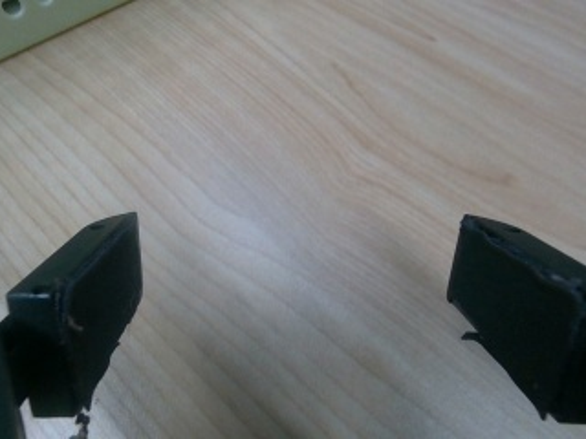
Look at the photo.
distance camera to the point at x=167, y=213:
14.8 cm.
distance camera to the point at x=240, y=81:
19.0 cm.
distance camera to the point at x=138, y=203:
14.9 cm.
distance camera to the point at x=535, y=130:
19.5 cm.
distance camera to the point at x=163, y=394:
11.7 cm.
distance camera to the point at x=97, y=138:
16.2 cm.
